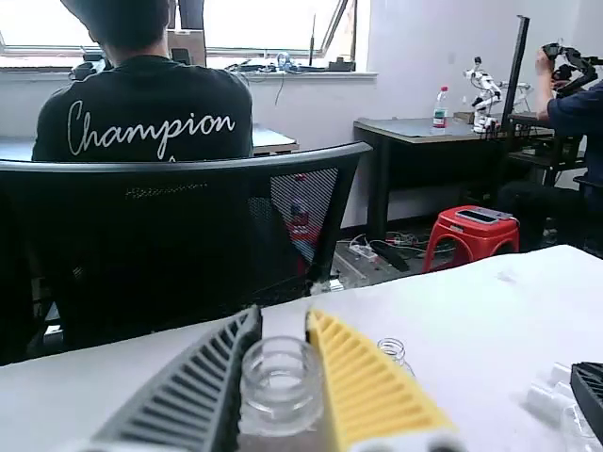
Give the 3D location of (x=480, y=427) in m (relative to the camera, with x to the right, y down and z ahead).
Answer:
(0.153, 0.171, 0.365)

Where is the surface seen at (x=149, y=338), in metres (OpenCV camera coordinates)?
(-0.174, 0.126, 0.484)

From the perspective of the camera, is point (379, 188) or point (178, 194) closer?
point (178, 194)

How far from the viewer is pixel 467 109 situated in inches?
101.08

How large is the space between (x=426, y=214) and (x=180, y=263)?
2.275 metres

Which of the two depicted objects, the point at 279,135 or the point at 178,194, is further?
the point at 279,135

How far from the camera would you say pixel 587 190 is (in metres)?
1.546

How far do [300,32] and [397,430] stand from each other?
2426mm

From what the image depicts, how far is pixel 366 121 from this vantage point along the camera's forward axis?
2.317m

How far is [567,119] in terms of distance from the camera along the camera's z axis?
1421mm

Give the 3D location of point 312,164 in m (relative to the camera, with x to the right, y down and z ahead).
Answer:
(0.014, -0.085, 0.576)

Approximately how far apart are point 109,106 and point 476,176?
7.480ft

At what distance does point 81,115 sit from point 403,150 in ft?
6.060

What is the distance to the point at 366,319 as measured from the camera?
0.512m

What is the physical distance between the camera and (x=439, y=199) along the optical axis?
8.788 feet

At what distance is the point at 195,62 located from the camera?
1.976 meters

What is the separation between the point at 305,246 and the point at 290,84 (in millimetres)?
1587

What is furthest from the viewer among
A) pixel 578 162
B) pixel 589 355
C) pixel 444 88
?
pixel 444 88

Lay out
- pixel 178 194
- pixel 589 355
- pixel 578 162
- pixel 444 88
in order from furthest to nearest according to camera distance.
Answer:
pixel 444 88 > pixel 578 162 > pixel 178 194 > pixel 589 355

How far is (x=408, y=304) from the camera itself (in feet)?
1.779

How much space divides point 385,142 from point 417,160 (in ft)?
0.803

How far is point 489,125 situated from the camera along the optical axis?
196.5 cm

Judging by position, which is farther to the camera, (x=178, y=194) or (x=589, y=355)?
(x=178, y=194)
